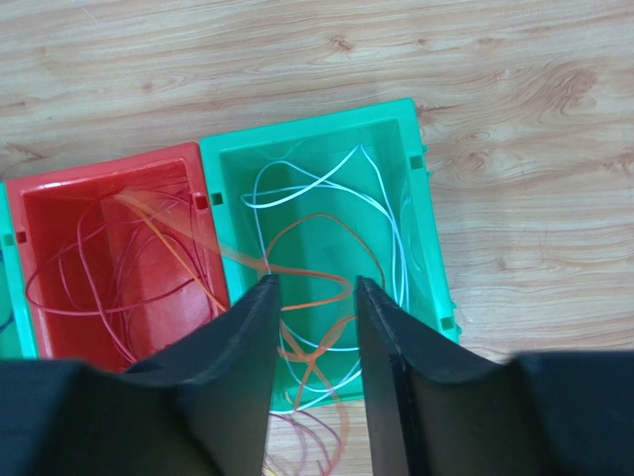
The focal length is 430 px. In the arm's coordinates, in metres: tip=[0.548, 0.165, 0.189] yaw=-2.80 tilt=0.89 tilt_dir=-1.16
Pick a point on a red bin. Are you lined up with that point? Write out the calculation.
Red bin: at (102, 166)
Going straight down, the gripper lands at: (339, 262)
Offset right in the picture ≈ -0.133 m
Offset up in the picture ≈ 0.059 m
Picture right, in the arm's axes = (cos(yaw), sin(yaw)) = (cos(-2.80), sin(-2.80)) = (-0.942, -0.335)
Picture up, in the arm's axes = (-sin(yaw), cos(yaw)) = (0.335, -0.942)
Move = offset right * picture right + offset up * picture up = -0.133 * (-0.942, -0.335) + 0.059 * (0.335, -0.942) = (0.145, -0.011) m
New position = tip + move = (0.548, 0.165) + (0.145, -0.011) = (0.693, 0.154) m
Distance to move = sqrt(0.145^2 + (-0.011)^2) = 0.145 m
Lined up (within 0.02 m)? 0.145 >= 0.02, so no
